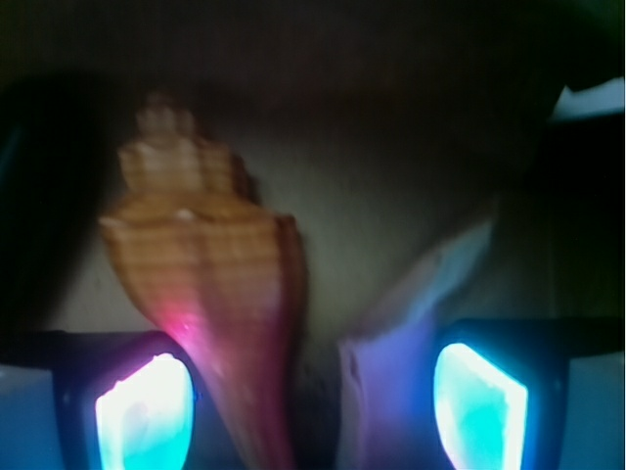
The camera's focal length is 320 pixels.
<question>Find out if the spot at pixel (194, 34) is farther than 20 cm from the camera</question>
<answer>no</answer>
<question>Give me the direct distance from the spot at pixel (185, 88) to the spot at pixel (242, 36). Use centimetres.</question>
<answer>It comes to 1.6 cm.</answer>
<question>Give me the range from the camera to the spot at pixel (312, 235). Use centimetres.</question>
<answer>Around 7.5 cm.</answer>
